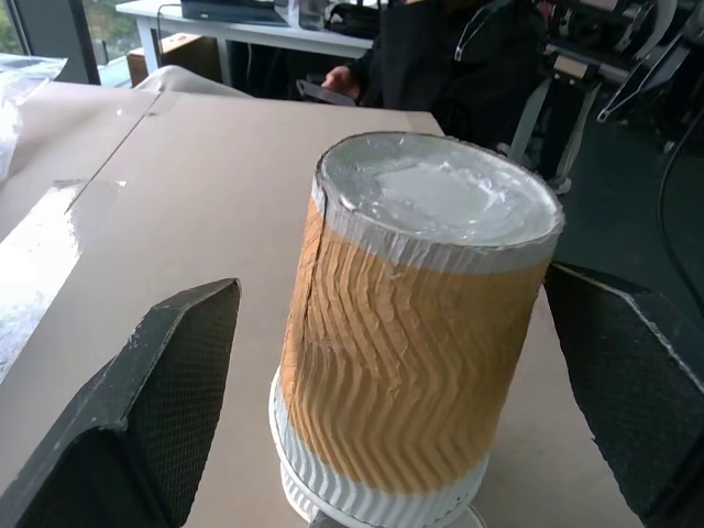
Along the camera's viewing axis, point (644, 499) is 0.064 meters out.
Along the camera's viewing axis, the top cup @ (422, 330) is 0.078 meters out.
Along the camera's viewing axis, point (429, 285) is 0.078 meters out.
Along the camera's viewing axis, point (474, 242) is 0.074 meters out.
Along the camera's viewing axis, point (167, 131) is 0.485 meters out.
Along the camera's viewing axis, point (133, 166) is 0.414 meters out.
